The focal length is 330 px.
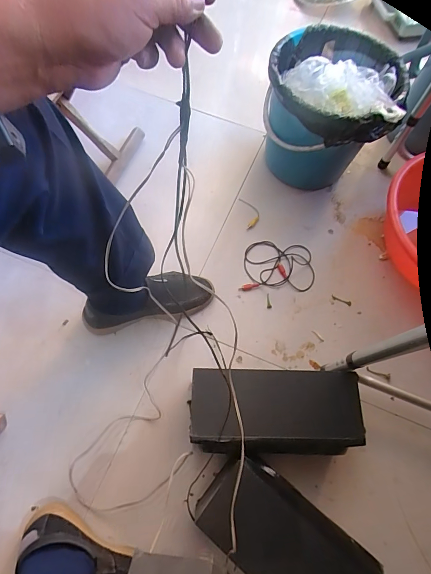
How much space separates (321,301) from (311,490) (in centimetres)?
36.4

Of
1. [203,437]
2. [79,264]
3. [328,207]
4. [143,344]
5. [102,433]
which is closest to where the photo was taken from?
[79,264]

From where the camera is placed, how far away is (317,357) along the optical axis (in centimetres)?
68.7

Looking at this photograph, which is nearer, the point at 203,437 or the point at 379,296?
the point at 203,437

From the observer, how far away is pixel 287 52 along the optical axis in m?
0.654

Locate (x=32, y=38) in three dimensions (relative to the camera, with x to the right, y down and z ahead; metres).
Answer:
(-0.122, -0.166, 0.223)

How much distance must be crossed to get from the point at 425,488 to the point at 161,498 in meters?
0.474

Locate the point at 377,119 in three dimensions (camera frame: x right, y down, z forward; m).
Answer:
(0.284, -0.294, 0.586)

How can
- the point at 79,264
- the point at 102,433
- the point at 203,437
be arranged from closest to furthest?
the point at 79,264, the point at 203,437, the point at 102,433

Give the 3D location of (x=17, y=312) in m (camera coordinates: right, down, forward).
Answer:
(-0.417, 0.054, 0.705)

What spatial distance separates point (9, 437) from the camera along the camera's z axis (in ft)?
2.038

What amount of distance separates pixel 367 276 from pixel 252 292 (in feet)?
0.860

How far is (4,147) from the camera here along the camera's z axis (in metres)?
0.227

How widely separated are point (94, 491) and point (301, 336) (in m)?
0.485

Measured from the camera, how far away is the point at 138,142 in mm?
831

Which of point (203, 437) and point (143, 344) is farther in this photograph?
point (143, 344)

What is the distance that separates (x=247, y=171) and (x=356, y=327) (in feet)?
1.464

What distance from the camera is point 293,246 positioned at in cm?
77.1

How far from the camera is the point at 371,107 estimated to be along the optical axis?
1.938ft

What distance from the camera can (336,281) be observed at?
745 mm

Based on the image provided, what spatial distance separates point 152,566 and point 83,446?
0.339m

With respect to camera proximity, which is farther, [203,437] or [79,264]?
[203,437]

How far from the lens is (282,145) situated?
70.1cm
